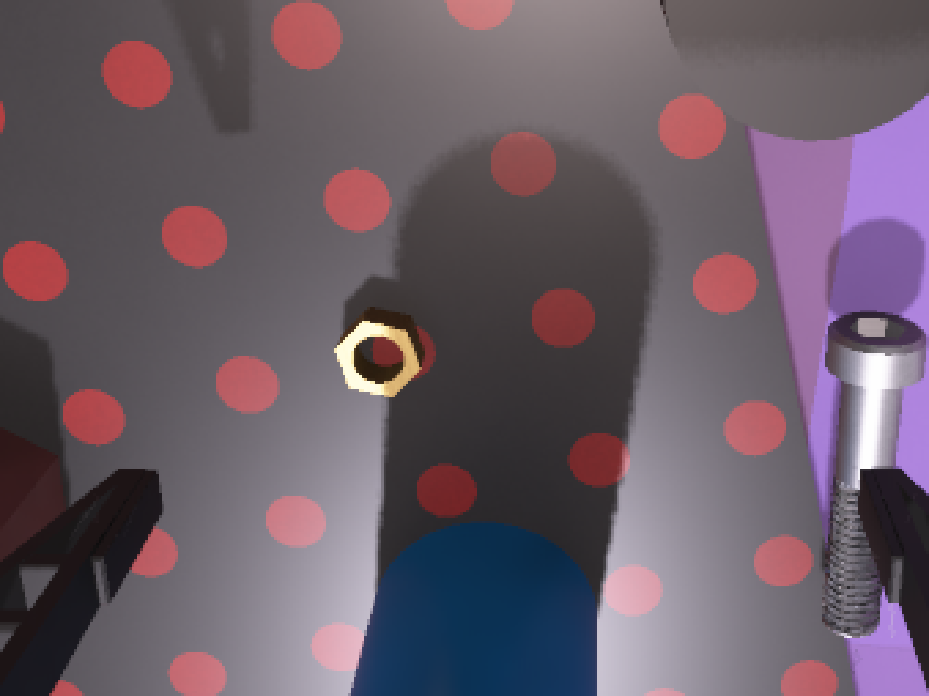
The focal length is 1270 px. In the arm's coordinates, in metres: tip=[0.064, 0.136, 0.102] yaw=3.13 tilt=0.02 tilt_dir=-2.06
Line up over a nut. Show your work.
Nut: at (379, 374)
Spot straight below the gripper: (526, 339)
Offset right in the picture ≈ -0.019 m
Offset up in the picture ≈ -0.003 m
Picture right, in the arm's axes = (cos(yaw), sin(yaw)) = (cos(3.13), sin(3.13)) = (-1.000, 0.012)
Picture up, in the arm's axes = (-sin(yaw), cos(yaw)) = (-0.012, -1.000)
Move = offset right × picture right + offset up × picture up = -0.019 × (-1.000, 0.012) + (-0.003) × (-0.012, -1.000) = (0.019, 0.003) m
Goal = tip + move = (0.064, 0.136) + (0.019, 0.003) = (0.083, 0.139) m
Distance to move = √(0.019² + 0.003²) = 0.019 m
Lined up before moving (within 0.02 m)? 0.019 < 0.02, so yes
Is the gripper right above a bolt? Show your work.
Bolt: at (864, 445)
Spot straight below the gripper: (526, 339)
Offset right in the picture ≈ 0.043 m
Offset up in the picture ≈ -0.011 m
Picture right, in the arm's axes = (cos(yaw), sin(yaw)) = (cos(3.13), sin(3.13)) = (-1.000, 0.012)
Picture up, in the arm's axes = (-sin(yaw), cos(yaw)) = (-0.012, -1.000)
Move = offset right × picture right + offset up × picture up = 0.043 × (-1.000, 0.012) + (-0.011) × (-0.012, -1.000) = (-0.043, 0.012) m
Goal = tip + move = (0.064, 0.136) + (-0.043, 0.012) = (0.021, 0.148) m
Distance to move = √((-0.043)² + 0.012²) = 0.045 m
Lined up (within 0.02 m)? 0.045 ≥ 0.02, so no
